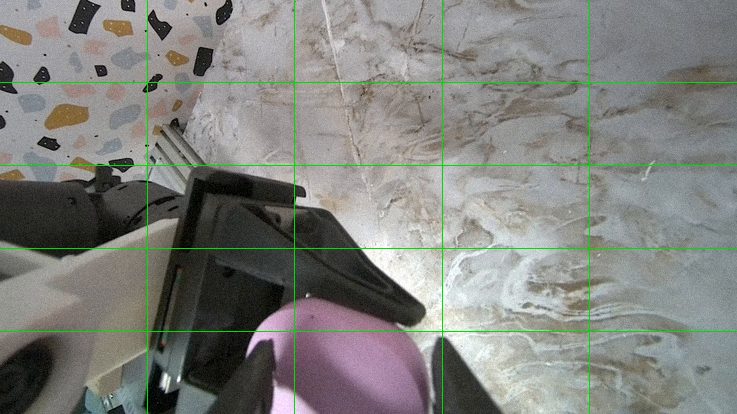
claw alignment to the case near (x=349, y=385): left: 0.0 inches, then down: 0.2 inches
